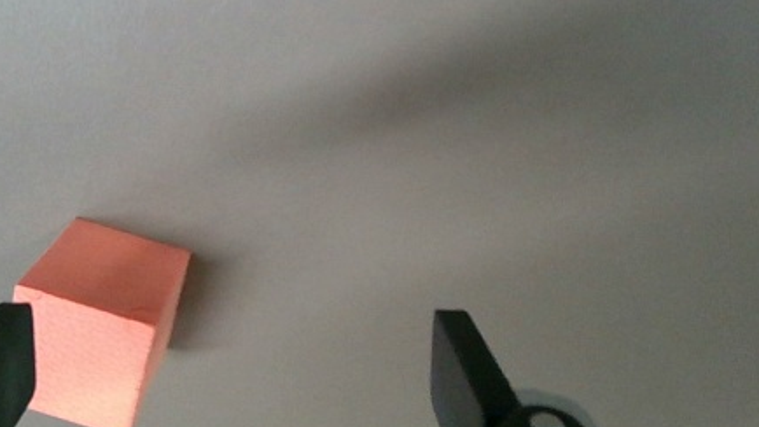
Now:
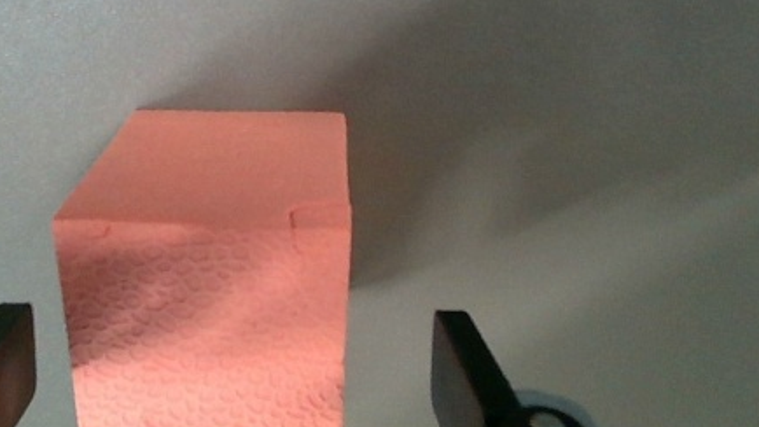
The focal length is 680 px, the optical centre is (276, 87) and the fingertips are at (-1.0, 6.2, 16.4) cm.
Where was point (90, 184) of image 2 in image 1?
[39, 265]
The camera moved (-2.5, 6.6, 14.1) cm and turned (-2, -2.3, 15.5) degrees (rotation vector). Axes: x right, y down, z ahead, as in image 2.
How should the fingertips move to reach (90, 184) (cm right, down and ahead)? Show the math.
Match in image 1: (39, 265)
Lens distortion: small
Without the rotation = (39, 265) rotated by (2, 2.3, -15.5) degrees = (123, 290)
Parallax in y = 290 - 184 = 106 px
Pixels from centre = 290 - 87 = 203 px
Depth = (focal length × move down - pixels from centre × move ahead) / parallax = (680 × 6.6 - 203 × 14.1) / 106 = (4488 - 2862.3) / 106 = 1625.7 / 106 = 15.3 cm
Right of the camera = (x - centre x) × depth / focal length = (90 - 276) × 15.3 / 680 = -4.2 cm
Down from the camera = (y - centre y) × depth / focal length = (184 - 87) × 15.3 / 680 = 2.2 cm
Offset = (right, down, depth) - fingertips = (-4.2, 2.2, 15.3) - (-1.0, 6.2, 16.4) = (-3.2, -4.0, -1.1) cm
Is that point where the fingertips would close? no
